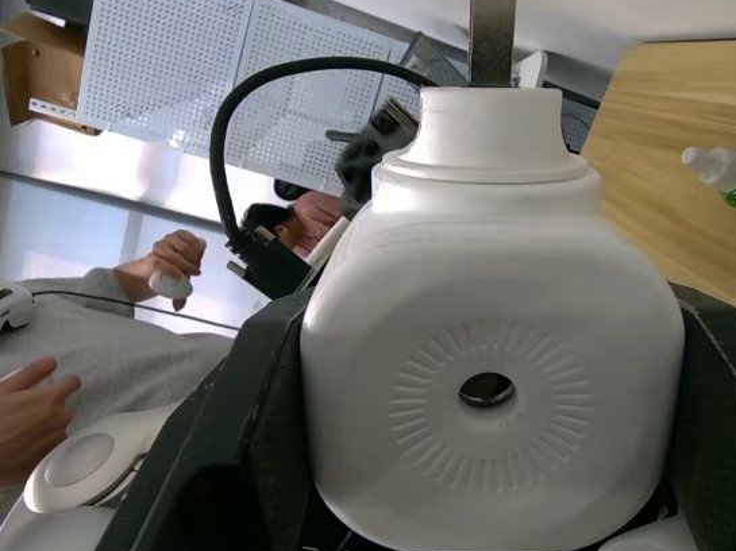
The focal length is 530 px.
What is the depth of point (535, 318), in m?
0.072
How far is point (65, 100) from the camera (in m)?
1.257
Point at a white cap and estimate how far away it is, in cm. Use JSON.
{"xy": [721, 168], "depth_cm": 34.8}
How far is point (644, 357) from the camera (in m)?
0.073
